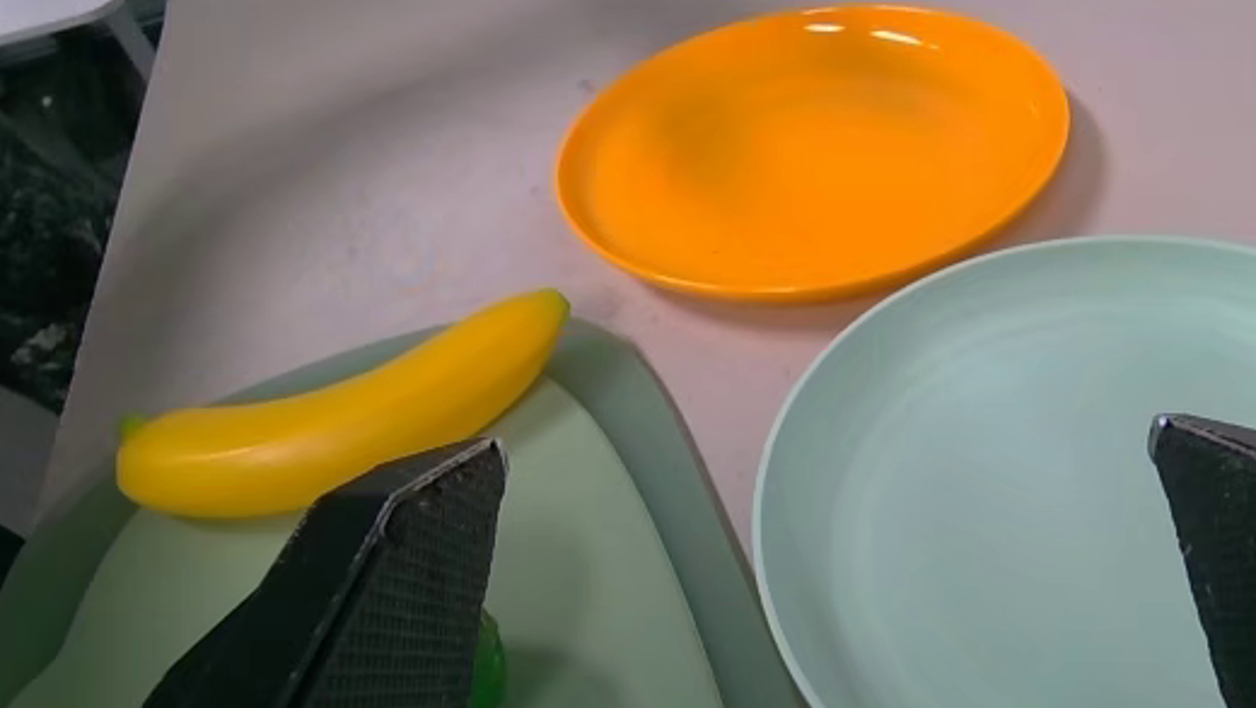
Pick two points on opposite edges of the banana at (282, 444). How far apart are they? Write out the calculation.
True span ≈ 12.8 cm
Endpoints: (128, 497), (547, 356)
Span in pixels = √((547 − 128)² + (497 − 356)²) = 442 px
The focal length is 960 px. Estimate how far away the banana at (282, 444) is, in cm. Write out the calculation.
Depth = focal length × true span / span in pixels = 960 × 12.8 / 442 = 27.8 cm
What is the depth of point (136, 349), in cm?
38.0
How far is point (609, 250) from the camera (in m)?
0.34
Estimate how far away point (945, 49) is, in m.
0.40
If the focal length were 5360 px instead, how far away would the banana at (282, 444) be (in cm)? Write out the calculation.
Depth = focal length × true span / span in pixels = 5360 × 12.8 / 442 = 155.2 cm
